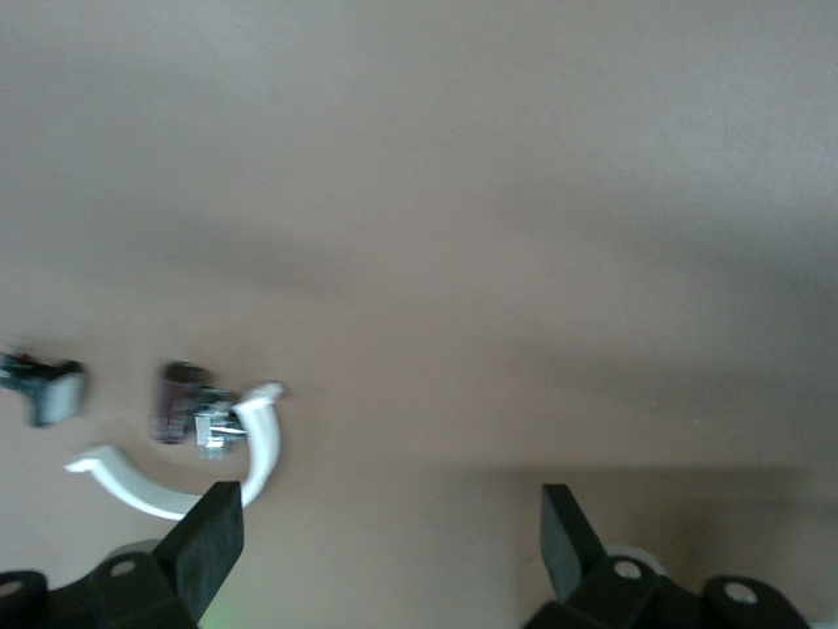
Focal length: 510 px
How far are you from the metal screw at x=740, y=592? Measure from the fingertips.
1. 19.0 centimetres
2. 9.9 centimetres

2.

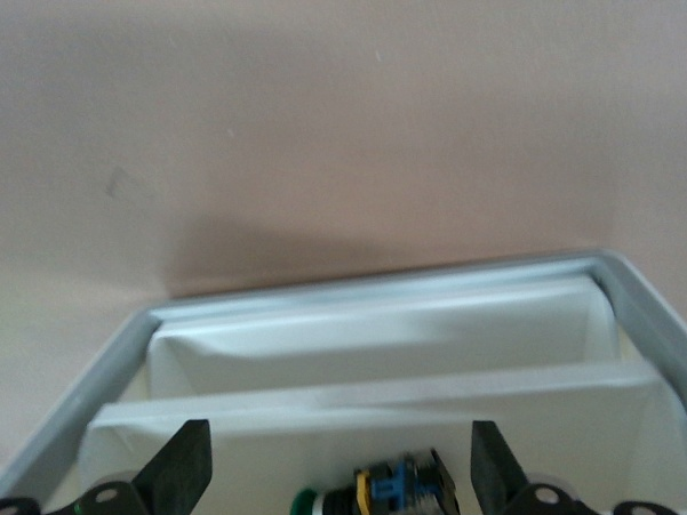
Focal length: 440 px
How far are you from the metal screw at x=644, y=514? Measure from the fingertips.
1. 6.0 centimetres
2. 2.2 centimetres
3. 9.9 centimetres
4. 3.7 centimetres

3.

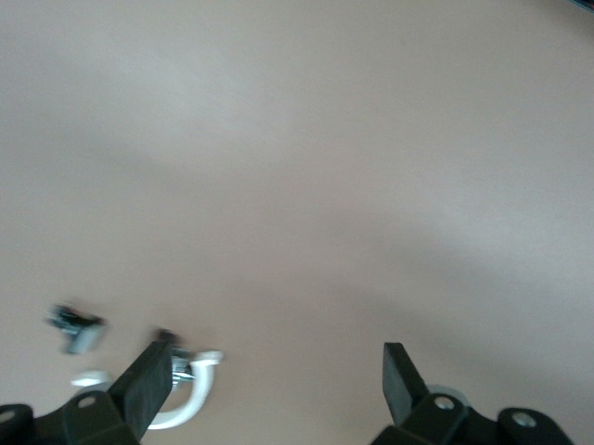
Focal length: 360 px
How far are you from the metal screw at x=521, y=417? Measure from the fingertips.
1. 2.9 centimetres
2. 4.3 centimetres
3. 9.8 centimetres
4. 6.5 centimetres

3.

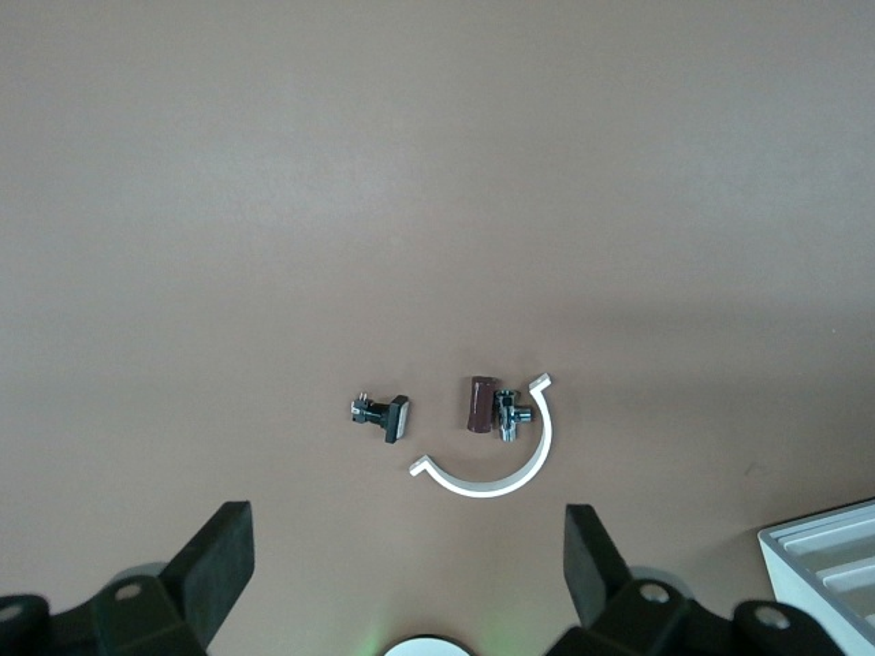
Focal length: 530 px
How far are you from the metal screw at x=770, y=615? Measure from the fingertips.
1. 9.9 centimetres
2. 5.0 centimetres

1.

